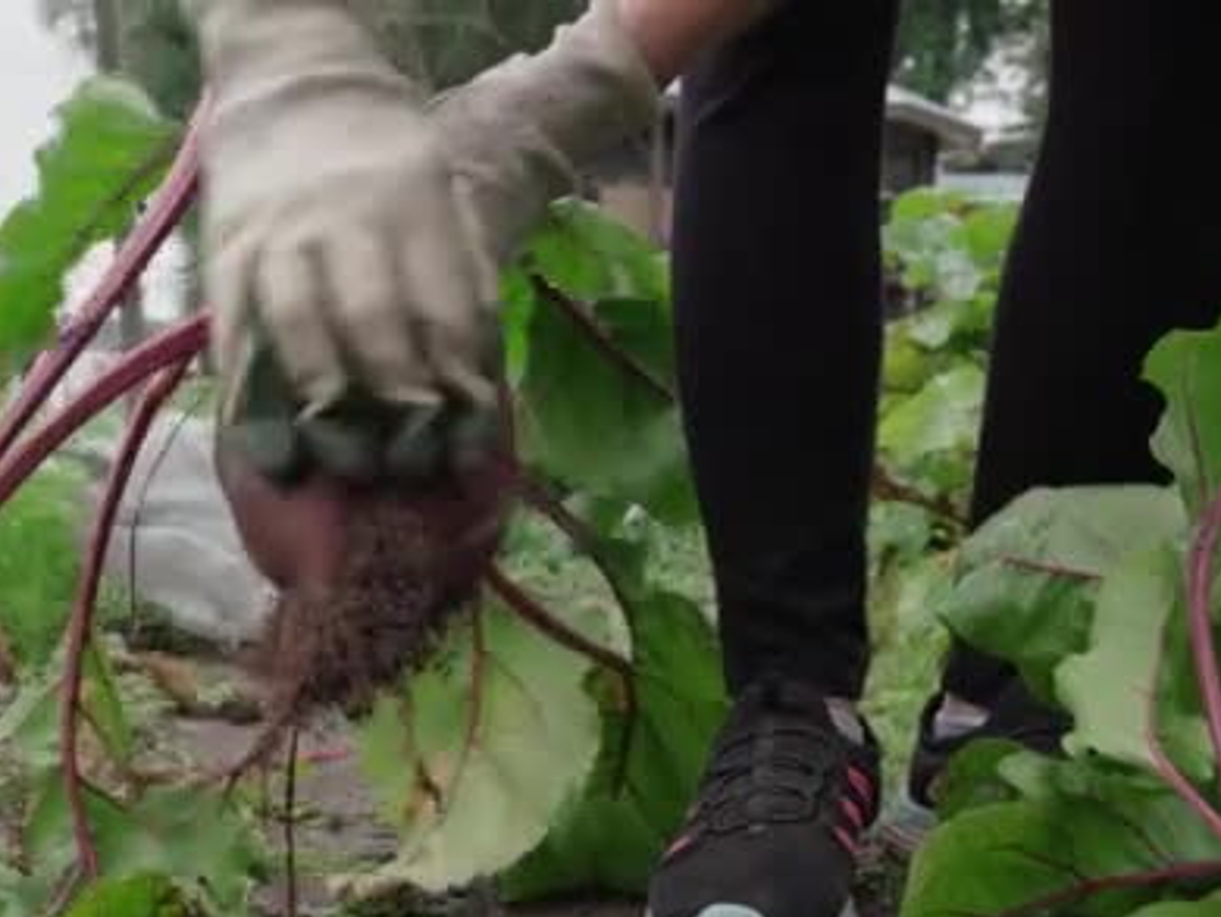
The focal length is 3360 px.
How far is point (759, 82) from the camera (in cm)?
169.4
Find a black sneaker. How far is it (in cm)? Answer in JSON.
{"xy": [768, 830], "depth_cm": 162.2}
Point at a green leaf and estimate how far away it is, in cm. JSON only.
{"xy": [1047, 868], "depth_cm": 140.0}
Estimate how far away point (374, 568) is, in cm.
106.0
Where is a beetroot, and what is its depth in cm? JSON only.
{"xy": [361, 571], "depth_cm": 106.0}
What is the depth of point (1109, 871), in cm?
139.1
